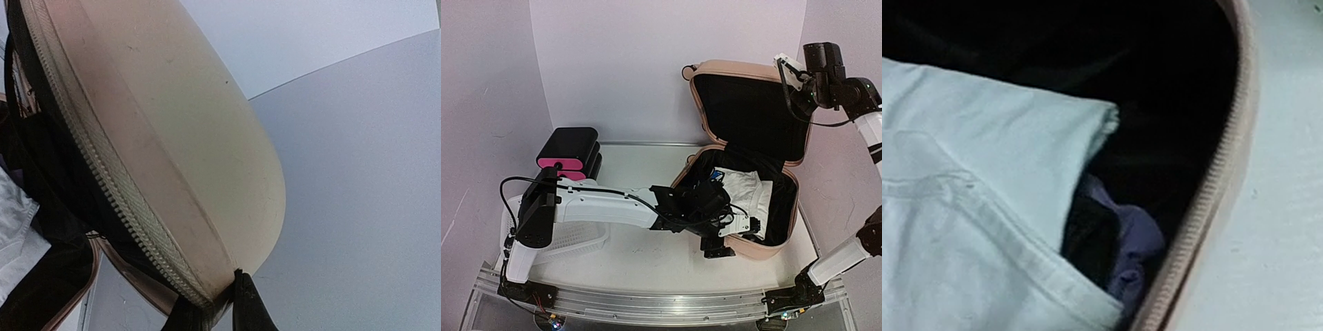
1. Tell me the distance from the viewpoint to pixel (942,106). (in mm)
234
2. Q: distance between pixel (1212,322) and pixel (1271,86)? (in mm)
132
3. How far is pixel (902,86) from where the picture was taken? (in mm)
246
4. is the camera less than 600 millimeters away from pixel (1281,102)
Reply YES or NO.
YES
